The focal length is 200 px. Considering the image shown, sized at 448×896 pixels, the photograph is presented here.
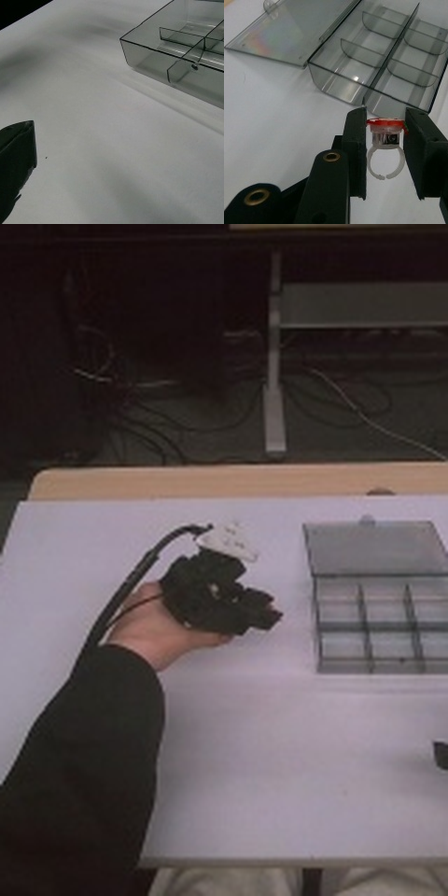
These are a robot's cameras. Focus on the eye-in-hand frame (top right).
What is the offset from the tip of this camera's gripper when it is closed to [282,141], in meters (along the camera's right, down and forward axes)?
(-0.079, 0.022, 0.100)

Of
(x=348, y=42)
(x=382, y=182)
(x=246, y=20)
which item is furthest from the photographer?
(x=246, y=20)

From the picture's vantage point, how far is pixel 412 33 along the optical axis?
26.2 cm

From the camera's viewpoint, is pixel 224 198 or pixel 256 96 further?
pixel 256 96

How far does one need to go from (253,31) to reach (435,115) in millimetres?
255

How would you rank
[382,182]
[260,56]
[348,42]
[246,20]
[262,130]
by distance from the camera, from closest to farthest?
[382,182], [262,130], [348,42], [260,56], [246,20]

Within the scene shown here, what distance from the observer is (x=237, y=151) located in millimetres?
209

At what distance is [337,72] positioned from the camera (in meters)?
0.249

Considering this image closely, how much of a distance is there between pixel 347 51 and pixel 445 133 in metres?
0.149

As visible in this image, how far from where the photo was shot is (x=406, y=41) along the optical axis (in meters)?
0.259

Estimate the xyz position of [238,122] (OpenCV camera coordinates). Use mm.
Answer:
(-98, 11, 224)

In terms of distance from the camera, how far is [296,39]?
0.276 metres

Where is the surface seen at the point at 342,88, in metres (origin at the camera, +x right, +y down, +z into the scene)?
(0.008, -0.024, 0.206)

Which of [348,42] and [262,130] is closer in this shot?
[262,130]

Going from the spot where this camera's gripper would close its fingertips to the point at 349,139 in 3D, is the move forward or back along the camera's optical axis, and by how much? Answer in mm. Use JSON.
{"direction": "back", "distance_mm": 36}

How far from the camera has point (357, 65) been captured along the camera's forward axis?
25.1 cm

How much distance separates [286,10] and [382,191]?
0.275 meters

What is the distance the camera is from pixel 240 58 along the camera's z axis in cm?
26.6

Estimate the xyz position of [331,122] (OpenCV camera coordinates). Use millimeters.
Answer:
(-4, 11, 217)

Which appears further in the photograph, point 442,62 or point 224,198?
point 442,62

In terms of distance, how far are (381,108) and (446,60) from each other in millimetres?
89

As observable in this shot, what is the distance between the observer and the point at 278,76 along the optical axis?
250 millimetres

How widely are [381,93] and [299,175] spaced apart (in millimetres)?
106

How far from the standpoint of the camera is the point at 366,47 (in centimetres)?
26.6

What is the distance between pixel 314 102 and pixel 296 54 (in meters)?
0.075

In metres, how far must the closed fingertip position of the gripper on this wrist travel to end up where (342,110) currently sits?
0.115

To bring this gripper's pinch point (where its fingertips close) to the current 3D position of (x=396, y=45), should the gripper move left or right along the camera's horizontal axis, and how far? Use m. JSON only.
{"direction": "right", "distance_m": 0.046}
